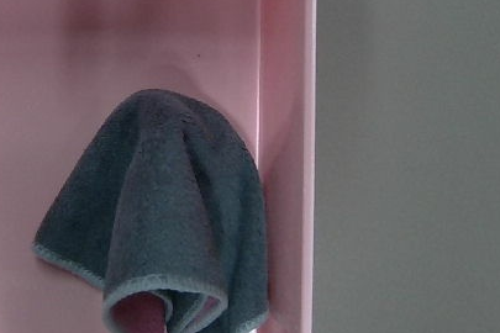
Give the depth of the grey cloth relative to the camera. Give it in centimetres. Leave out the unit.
25.2

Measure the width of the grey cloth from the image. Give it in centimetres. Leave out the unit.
12.6

